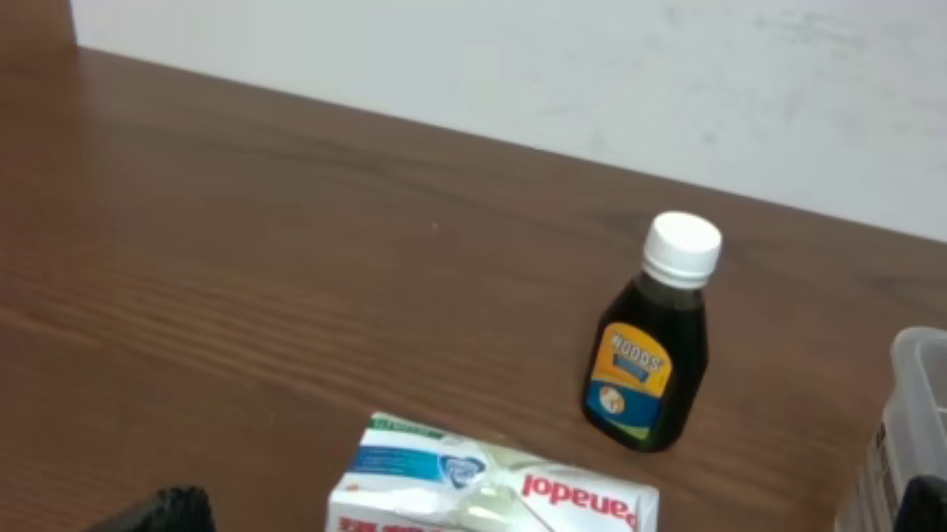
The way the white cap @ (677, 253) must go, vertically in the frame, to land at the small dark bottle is down.
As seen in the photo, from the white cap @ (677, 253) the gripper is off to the left.
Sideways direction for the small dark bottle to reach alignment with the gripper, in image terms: left.
